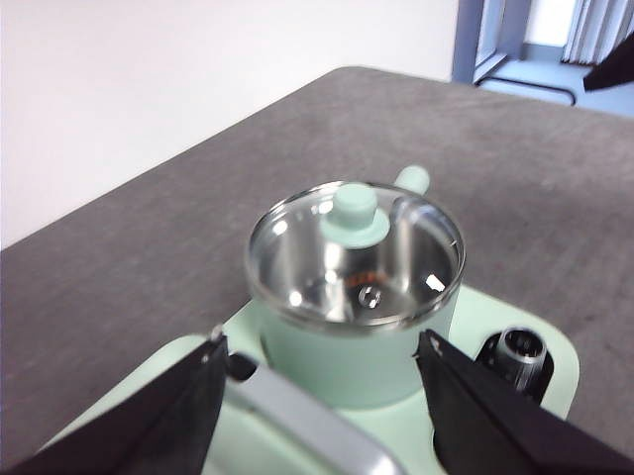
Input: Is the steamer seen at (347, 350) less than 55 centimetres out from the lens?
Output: Yes.
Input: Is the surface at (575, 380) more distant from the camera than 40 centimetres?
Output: No.
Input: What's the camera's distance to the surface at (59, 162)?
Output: 60.3 centimetres.
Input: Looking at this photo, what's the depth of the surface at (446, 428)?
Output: 10.1 centimetres.
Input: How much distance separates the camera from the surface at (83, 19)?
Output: 56.6 centimetres.
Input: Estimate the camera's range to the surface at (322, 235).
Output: 32.1 centimetres.
